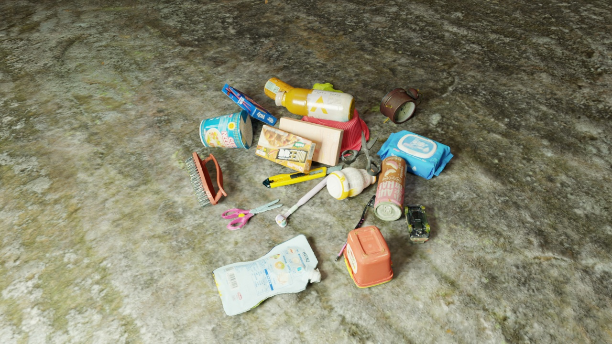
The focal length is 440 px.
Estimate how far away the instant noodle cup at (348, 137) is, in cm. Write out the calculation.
Opposite edges: (301, 120), (358, 113)
Actual size parallel to the image plane: about 14.3 cm
Size in the image = sqrt((358 - 301)^2 + (120 - 113)^2) = 57 px
Depth = focal length * actual size / size in the image = 440 * 14.3 / 57 = 110.4 cm
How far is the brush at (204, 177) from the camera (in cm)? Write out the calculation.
Opposite edges: (196, 152), (212, 204)
Actual size parallel to the image plane: about 12.2 cm
Size in the image = sqrt((212 - 196)^2 + (204 - 152)^2) = 54 px
Depth = focal length * actual size / size in the image = 440 * 12.2 / 54 = 99.4 cm
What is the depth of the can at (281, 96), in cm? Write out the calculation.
Opposite edges: (264, 85), (305, 105)
Actual size parallel to the image plane: about 12.5 cm
Size in the image = sqrt((305 - 264)^2 + (105 - 85)^2) = 46 px
Depth = focal length * actual size / size in the image = 440 * 12.5 / 46 = 119.6 cm
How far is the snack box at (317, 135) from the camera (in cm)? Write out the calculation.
Opposite edges: (279, 128), (342, 142)
Actual size parallel to the image plane: about 15.3 cm
Size in the image = sqrt((342 - 279)^2 + (142 - 128)^2) = 65 px
Depth = focal length * actual size / size in the image = 440 * 15.3 / 65 = 103.6 cm
